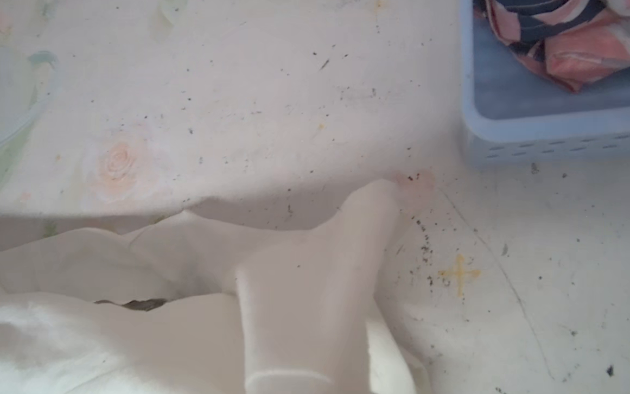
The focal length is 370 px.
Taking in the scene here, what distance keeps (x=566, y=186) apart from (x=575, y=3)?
9.7 centimetres

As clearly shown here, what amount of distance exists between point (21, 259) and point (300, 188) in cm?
32.3

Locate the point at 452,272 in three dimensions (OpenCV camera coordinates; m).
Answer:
(0.093, 0.051, 0.256)

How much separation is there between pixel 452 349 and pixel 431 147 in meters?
0.134

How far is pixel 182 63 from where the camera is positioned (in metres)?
0.365

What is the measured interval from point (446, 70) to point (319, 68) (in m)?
0.098

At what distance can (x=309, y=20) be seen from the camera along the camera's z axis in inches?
13.20

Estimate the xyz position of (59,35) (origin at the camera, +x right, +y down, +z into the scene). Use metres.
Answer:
(-0.300, -0.174, 0.427)

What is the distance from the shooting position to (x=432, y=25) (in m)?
0.303

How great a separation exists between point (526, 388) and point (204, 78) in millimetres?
345

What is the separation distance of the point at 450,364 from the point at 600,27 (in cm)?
21.0

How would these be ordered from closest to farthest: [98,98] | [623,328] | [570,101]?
1. [623,328]
2. [570,101]
3. [98,98]

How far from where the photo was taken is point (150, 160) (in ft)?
1.146

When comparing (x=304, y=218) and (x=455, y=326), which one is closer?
(x=455, y=326)

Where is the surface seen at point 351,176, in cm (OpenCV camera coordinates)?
(2.6, -1.3, 29.2)

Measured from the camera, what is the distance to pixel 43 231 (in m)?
0.367

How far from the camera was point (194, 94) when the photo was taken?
0.352m

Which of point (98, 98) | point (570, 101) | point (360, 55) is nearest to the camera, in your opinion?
point (570, 101)

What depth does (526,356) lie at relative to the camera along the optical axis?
233 mm

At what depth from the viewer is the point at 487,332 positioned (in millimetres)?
241

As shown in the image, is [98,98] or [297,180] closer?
[297,180]

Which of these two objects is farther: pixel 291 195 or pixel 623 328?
pixel 291 195

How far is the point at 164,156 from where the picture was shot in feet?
1.133
